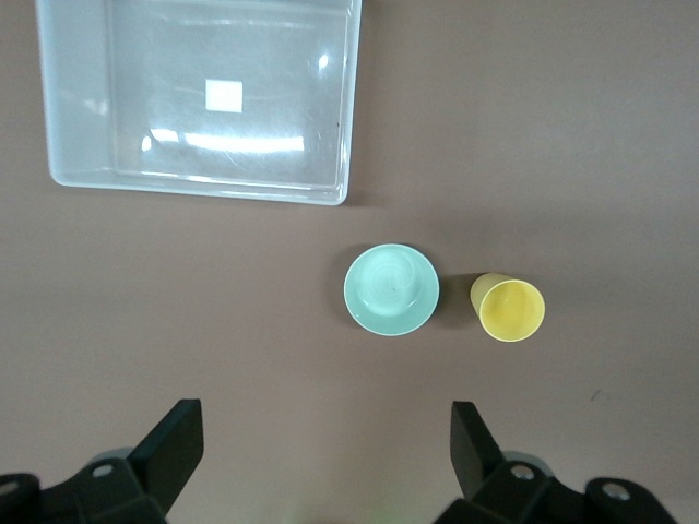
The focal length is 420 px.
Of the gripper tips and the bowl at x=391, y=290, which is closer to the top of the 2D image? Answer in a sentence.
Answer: The bowl at x=391, y=290 is closer to the top edge than the gripper tips.
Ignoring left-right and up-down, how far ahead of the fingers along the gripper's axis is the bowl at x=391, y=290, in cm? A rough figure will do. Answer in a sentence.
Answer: The forward distance from the fingertips along the approach axis to the bowl is 40 centimeters.
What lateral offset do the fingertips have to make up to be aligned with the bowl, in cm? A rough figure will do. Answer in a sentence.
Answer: The left/right displacement of the bowl relative to the tool tip is 6 centimeters right.
